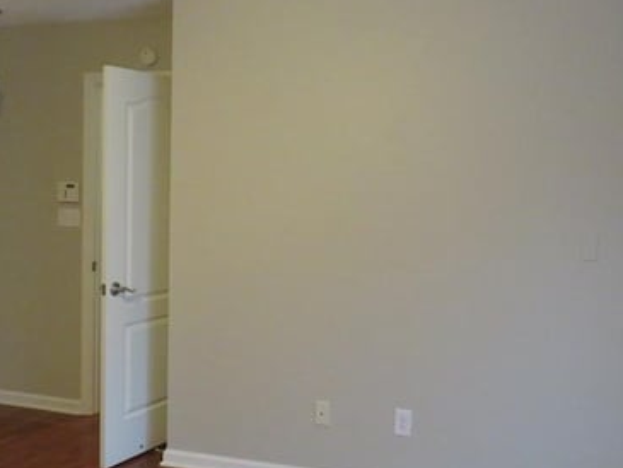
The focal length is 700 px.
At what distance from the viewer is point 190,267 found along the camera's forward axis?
3.57 metres

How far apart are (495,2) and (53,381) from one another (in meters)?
3.42

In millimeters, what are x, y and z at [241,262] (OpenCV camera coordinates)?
(-341, 136, 3472)

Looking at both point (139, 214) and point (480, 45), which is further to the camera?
point (139, 214)

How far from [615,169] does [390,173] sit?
972mm

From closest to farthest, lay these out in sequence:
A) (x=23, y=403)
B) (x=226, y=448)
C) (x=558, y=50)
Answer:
1. (x=558, y=50)
2. (x=226, y=448)
3. (x=23, y=403)

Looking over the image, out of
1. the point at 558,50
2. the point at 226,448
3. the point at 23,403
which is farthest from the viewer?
the point at 23,403

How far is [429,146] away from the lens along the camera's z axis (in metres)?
3.12

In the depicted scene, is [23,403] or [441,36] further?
[23,403]

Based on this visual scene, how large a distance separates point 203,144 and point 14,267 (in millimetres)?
1791

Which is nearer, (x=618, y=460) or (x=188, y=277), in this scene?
(x=618, y=460)

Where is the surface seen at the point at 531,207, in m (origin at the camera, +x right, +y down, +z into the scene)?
(0.96, -0.12, 3.00)

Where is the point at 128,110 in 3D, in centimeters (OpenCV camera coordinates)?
(-91, -62, 353)

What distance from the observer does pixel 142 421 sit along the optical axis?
149 inches

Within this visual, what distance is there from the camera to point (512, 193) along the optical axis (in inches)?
119

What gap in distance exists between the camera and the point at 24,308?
450 cm

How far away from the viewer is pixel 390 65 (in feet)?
10.3

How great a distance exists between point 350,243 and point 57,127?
2.15 meters

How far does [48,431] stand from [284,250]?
1883 mm

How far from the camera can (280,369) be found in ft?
11.3

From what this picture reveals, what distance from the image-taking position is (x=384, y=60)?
3.15 m

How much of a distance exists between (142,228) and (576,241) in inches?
84.6

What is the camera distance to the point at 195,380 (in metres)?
3.61
